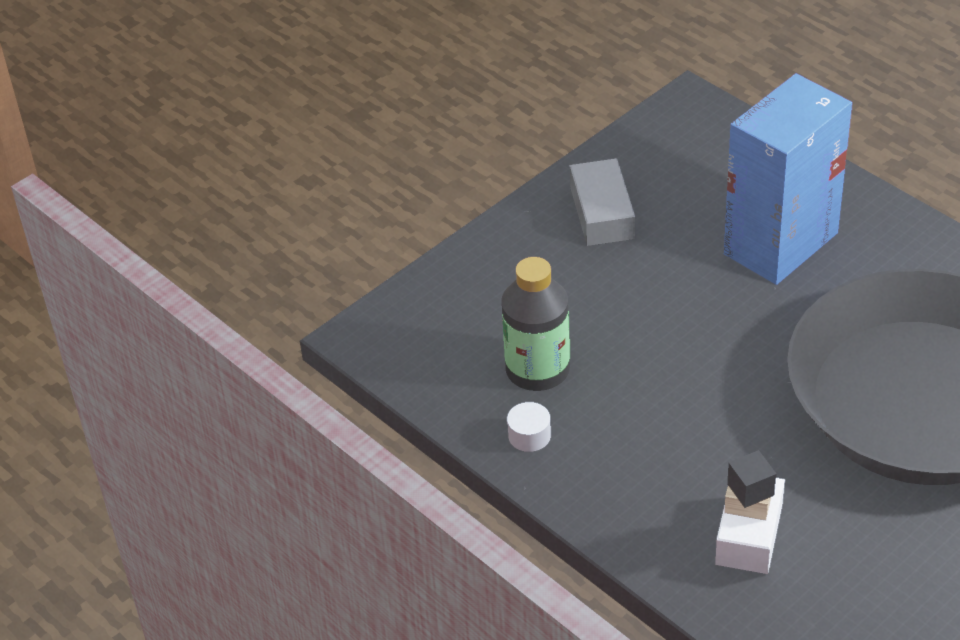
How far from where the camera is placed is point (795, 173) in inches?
68.99

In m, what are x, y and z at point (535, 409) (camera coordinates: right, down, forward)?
(0.048, 0.078, 1.714)

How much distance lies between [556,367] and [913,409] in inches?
12.35

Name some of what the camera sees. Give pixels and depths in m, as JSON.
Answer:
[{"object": "box", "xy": [786, 177], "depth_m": 1.743}, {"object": "cap", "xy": [529, 427], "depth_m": 1.700}]

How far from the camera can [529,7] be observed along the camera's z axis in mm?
3700

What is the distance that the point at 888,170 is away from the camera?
333.2cm

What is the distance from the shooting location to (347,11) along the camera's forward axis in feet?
12.205

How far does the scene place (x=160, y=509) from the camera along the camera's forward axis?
1.643m

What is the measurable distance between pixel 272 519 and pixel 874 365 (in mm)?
598

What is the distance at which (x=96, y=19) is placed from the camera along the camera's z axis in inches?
147.34

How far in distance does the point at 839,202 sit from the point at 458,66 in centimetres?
181.1

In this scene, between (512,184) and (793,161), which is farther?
(512,184)

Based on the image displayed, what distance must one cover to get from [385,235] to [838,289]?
5.227 feet

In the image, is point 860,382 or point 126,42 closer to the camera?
point 860,382

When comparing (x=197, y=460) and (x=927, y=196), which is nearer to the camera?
(x=197, y=460)

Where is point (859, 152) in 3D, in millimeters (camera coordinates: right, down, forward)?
(649, -287, 3367)

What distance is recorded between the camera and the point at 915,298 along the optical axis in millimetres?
1785

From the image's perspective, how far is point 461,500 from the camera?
2.879 m
